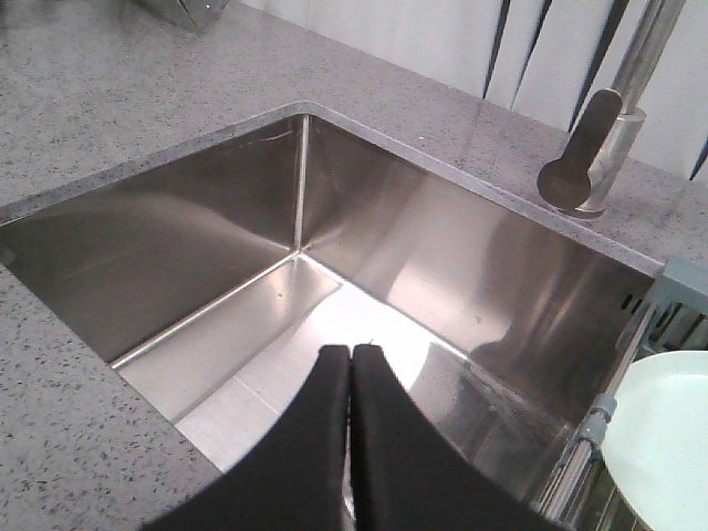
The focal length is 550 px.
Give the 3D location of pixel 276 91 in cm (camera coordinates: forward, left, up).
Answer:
(60.5, 8.7, 17.5)

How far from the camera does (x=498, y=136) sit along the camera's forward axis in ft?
1.912

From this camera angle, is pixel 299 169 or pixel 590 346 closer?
pixel 590 346

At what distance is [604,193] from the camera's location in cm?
46.7

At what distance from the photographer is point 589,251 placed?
46.4cm

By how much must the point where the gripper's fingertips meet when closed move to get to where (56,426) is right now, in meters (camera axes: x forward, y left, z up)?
(0.142, 0.141, -0.054)

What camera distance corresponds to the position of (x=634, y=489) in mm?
337

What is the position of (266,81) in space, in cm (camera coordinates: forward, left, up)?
(62.4, 10.1, 19.2)

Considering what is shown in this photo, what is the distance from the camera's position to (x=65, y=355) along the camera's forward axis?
296mm

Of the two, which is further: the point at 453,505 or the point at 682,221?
the point at 682,221

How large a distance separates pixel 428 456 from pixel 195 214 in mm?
492

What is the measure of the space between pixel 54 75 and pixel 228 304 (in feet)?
0.972

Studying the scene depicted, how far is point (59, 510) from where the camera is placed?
0.231m

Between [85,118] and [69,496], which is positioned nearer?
[69,496]

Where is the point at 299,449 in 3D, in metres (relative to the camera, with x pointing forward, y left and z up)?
(0.076, 0.008, -0.028)

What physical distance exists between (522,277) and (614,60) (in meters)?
0.242

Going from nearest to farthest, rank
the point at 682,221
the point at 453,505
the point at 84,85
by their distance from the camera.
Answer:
the point at 453,505 → the point at 682,221 → the point at 84,85

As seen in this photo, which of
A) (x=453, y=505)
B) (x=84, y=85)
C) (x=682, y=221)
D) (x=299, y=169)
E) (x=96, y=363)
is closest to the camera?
(x=453, y=505)

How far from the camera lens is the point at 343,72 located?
2.216 ft

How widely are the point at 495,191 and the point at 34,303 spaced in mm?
370

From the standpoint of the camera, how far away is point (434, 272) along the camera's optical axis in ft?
1.903

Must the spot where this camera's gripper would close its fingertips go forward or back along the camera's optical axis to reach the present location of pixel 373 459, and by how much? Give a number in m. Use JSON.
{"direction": "back", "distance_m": 0.046}

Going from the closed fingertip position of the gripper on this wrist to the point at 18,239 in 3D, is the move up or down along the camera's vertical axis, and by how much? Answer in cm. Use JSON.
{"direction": "up", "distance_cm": 3.8}

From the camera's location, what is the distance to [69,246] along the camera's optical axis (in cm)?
43.7

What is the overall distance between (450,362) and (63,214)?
39.1 cm

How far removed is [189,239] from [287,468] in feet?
1.636

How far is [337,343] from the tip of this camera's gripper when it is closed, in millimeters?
476
